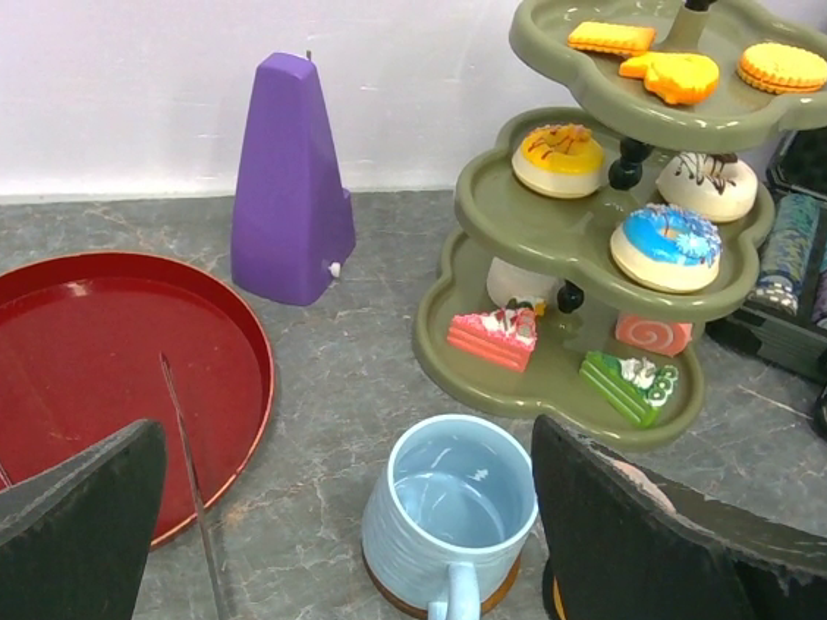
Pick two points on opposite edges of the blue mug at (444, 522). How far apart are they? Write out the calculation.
True size ≈ 12.4 cm
Endpoints: (404, 605), (493, 426)
Size in the image = √((493 - 404)² + (605 - 426)²) = 200 px
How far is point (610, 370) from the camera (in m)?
0.509
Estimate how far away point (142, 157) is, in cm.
66.3
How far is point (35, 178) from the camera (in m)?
0.666
